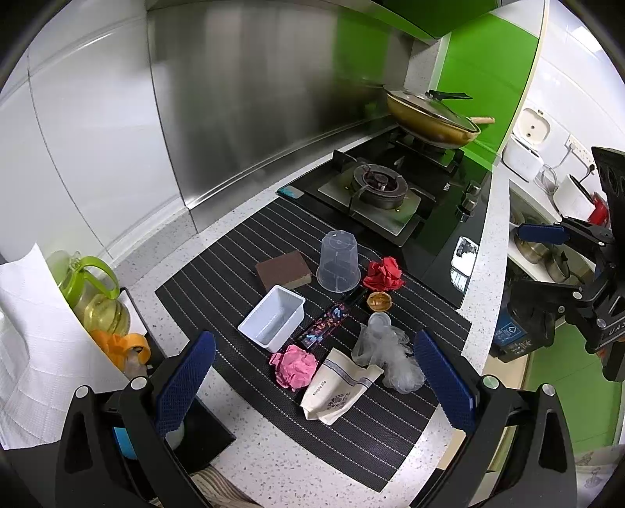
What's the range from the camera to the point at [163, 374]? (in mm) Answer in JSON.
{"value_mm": 67}
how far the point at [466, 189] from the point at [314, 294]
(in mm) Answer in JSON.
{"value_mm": 543}
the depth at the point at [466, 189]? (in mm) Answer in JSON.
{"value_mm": 559}
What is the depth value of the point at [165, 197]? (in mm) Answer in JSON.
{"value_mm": 314}
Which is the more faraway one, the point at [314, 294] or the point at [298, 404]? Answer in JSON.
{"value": "point at [314, 294]"}
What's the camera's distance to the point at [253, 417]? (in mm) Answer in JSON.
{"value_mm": 242}
